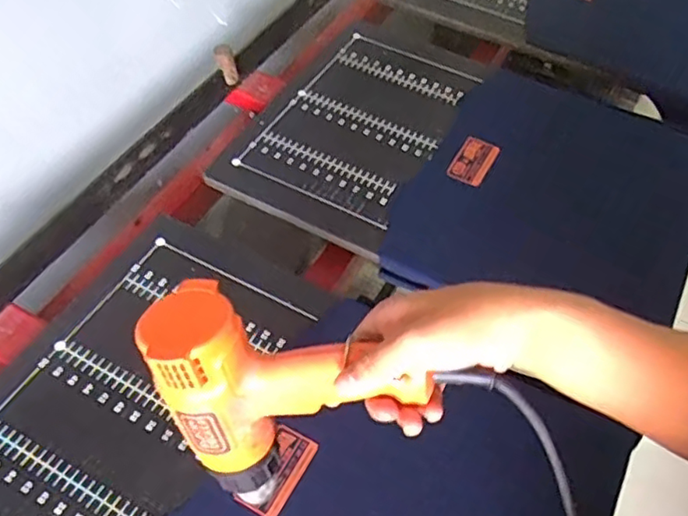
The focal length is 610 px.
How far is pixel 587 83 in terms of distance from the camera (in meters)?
0.96

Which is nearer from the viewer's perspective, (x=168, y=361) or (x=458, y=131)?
(x=168, y=361)

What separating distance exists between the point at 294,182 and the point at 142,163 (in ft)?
0.66

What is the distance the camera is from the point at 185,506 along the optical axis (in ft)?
1.89

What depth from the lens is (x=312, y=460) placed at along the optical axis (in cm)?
59.5

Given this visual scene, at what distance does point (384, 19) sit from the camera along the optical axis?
105.8cm

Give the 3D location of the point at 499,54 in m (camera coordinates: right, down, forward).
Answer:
(0.257, -0.336, 0.997)

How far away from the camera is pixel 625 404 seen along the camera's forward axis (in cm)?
39.1

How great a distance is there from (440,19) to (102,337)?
29.92 inches

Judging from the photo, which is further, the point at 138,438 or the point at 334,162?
the point at 334,162

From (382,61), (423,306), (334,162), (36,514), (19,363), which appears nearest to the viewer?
(423,306)

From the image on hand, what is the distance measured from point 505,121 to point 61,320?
0.64 meters

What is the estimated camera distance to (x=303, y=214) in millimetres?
787

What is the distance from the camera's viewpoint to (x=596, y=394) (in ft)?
1.29

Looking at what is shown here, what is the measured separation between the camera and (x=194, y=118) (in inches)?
35.13

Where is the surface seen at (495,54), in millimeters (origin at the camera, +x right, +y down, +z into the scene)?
(252, -338, 1002)

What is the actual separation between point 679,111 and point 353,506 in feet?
2.94

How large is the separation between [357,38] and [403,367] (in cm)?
75.3

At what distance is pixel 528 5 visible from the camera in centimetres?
104.7

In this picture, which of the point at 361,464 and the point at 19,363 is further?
the point at 19,363

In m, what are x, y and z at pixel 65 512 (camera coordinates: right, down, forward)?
(-0.252, 0.232, 0.575)

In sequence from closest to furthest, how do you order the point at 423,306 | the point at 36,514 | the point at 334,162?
the point at 423,306 < the point at 36,514 < the point at 334,162

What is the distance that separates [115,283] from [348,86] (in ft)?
1.53
